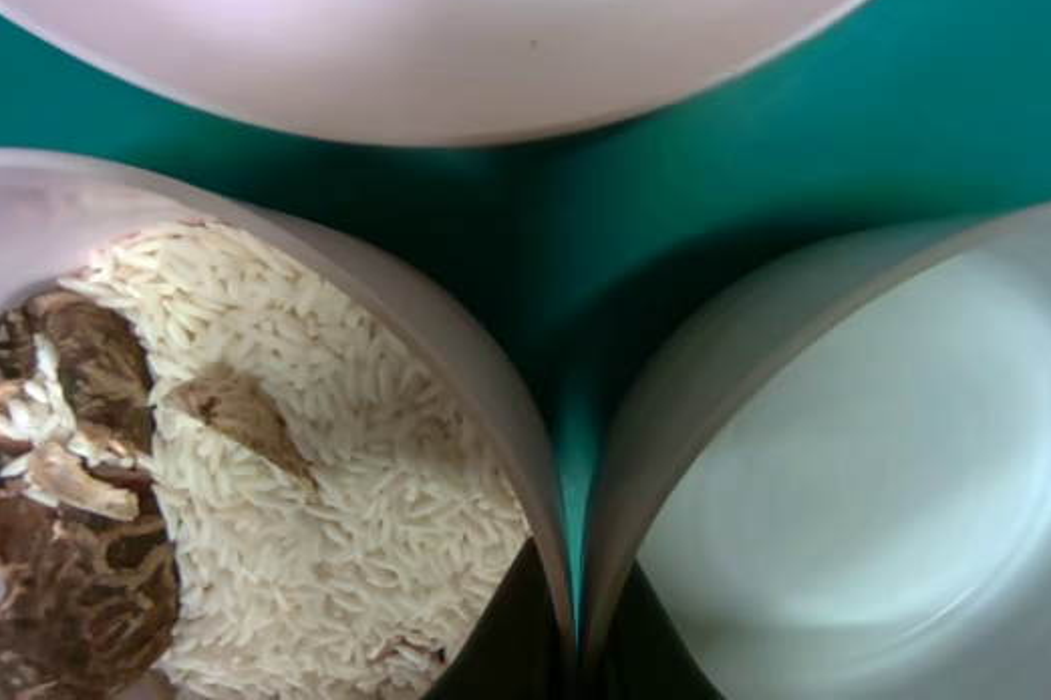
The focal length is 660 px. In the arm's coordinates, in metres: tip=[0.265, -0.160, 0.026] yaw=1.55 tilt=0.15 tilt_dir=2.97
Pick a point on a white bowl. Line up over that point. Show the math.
White bowl: pixel (385, 59)
Going straight down, the gripper lands at: (568, 458)
Gap right in the picture ≈ -0.029 m
Gap up in the picture ≈ 0.071 m
Picture right, in the arm's axes = (cos(yaw), sin(yaw)) = (cos(1.55), sin(1.55)) = (0.021, 1.000)
Picture up, in the arm's axes = (-sin(yaw), cos(yaw)) = (-1.000, 0.021)
Move = gap right × picture right + gap up × picture up = -0.029 × (0.021, 1.000) + 0.071 × (-1.000, 0.021) = (-0.072, -0.028) m
Target = tip + move = (0.265, -0.160) + (-0.072, -0.028) = (0.193, -0.188) m
Distance to move = √((-0.072)² + (-0.028)²) = 0.077 m
Lined up before moving (within 0.02 m)? 0.077 ≥ 0.02, so no
